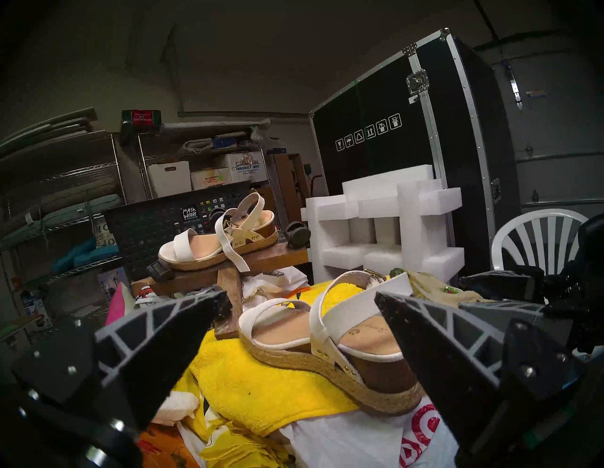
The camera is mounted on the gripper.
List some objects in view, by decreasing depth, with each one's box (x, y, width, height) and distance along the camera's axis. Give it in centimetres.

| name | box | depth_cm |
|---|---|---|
| brown wooden board | [289, 154, 22, 53] | 327.1 |
| brown wooden board | [273, 154, 28, 70] | 312.6 |
| white cardboard box | [213, 152, 55, 31] | 237.9 |
| white cardboard box | [191, 167, 41, 23] | 216.1 |
| white cardboard box | [148, 161, 44, 36] | 186.5 |
| blue cushion | [74, 245, 45, 23] | 156.5 |
| white plastic chair | [491, 209, 97, 65] | 83.2 |
| white plastic bag | [243, 266, 65, 34] | 56.6 |
| brown wooden board | [214, 267, 29, 73] | 42.6 |
| white wedge sandal | [158, 192, 120, 80] | 42.6 |
| white plastic bag | [151, 391, 48, 35] | 24.5 |
| yellow towel | [189, 282, 172, 155] | 21.0 |
| white wedge sandal | [239, 271, 185, 143] | 17.7 |
| white plastic bag | [279, 396, 179, 72] | 15.5 |

